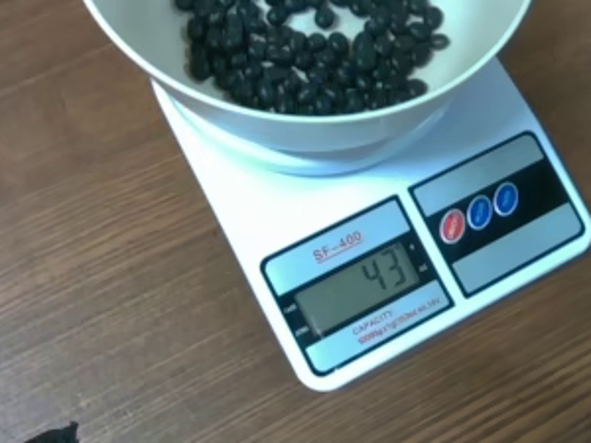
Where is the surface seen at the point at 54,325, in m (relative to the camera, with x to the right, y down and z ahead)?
(-0.102, 0.045, 0.293)

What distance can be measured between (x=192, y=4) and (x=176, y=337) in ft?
0.47

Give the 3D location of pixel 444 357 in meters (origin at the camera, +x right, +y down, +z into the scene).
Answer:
(0.067, 0.061, 0.281)

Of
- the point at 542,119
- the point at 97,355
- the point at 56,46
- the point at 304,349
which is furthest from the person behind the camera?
the point at 56,46

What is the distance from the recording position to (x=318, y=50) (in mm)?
280

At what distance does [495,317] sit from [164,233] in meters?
0.16

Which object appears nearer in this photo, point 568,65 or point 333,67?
point 333,67

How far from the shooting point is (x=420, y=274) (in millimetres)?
274

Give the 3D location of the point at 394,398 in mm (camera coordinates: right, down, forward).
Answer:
(44, 78, 276)

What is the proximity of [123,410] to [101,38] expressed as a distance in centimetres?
18.0

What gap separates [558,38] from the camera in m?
0.33

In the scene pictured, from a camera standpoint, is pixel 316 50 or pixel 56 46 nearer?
pixel 316 50

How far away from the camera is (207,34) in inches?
11.06

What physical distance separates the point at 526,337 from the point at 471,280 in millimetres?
41

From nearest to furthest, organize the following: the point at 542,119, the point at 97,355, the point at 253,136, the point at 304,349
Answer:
the point at 253,136 < the point at 304,349 < the point at 97,355 < the point at 542,119

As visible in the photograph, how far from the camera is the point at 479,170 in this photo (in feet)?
0.93

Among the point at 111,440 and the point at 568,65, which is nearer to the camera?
the point at 111,440

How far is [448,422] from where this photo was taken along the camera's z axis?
27.2cm

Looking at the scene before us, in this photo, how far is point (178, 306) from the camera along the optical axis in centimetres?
29.3

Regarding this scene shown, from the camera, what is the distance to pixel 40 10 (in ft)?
1.12

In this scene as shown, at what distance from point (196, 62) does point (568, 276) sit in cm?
19.4

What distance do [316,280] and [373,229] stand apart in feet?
0.11

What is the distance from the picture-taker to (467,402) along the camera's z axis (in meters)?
0.27
